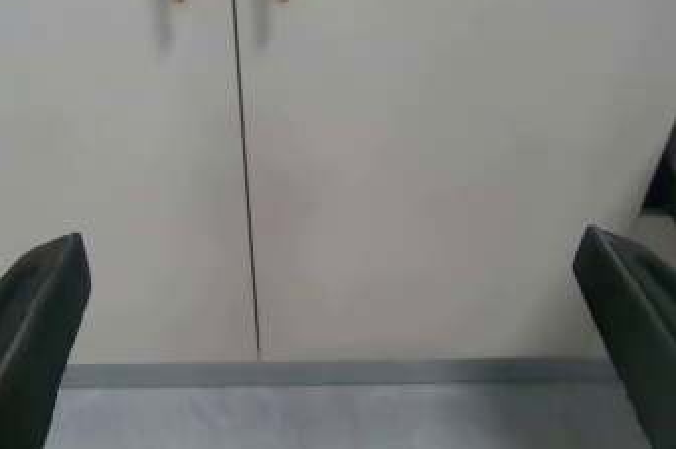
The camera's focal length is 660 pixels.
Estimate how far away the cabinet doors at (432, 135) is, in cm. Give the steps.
True span ≈ 41.9 cm
Endpoints: (245, 135), (666, 135)
Span in the image = 666 − 245 = 421 px
Distance = focal length × true span ÷ span in the image = 660 × 41.9 ÷ 421 = 65.7 cm
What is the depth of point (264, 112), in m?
0.62
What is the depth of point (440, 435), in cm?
92.0
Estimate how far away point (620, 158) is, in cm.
66.9
